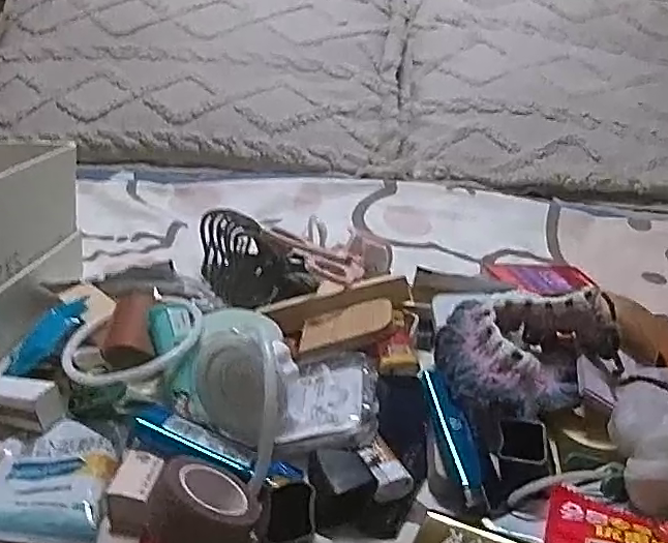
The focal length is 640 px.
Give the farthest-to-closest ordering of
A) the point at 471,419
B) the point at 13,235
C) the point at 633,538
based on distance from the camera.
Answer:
the point at 13,235, the point at 471,419, the point at 633,538

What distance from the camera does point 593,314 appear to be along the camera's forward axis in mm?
307

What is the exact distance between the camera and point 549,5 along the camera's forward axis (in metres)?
0.897

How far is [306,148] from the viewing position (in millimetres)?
847

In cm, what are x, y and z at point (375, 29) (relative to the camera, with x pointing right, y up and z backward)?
(5.6, 37.2, -92.7)

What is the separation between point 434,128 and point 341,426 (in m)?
0.661

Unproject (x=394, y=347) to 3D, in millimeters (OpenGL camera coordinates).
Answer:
(32, -40, -341)

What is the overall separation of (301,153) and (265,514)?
0.657 metres

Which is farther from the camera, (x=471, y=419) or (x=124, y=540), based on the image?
(x=471, y=419)

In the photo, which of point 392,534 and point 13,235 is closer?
point 392,534

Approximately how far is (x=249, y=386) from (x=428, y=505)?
9.7 centimetres

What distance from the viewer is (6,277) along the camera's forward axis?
0.389 meters

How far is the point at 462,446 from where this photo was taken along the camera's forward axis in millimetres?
269

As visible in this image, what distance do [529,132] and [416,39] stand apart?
23.7cm

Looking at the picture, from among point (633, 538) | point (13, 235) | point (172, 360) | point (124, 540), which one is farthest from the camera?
point (13, 235)

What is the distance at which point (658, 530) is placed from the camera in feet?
0.726

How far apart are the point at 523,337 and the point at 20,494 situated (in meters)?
0.259

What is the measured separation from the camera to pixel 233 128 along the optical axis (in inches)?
33.50

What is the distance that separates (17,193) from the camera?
390 mm

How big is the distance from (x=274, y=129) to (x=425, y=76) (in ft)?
0.786

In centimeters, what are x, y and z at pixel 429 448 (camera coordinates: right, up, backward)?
(4.5, -8.3, -29.1)

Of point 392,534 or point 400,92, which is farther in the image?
point 400,92

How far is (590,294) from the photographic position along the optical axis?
310 millimetres
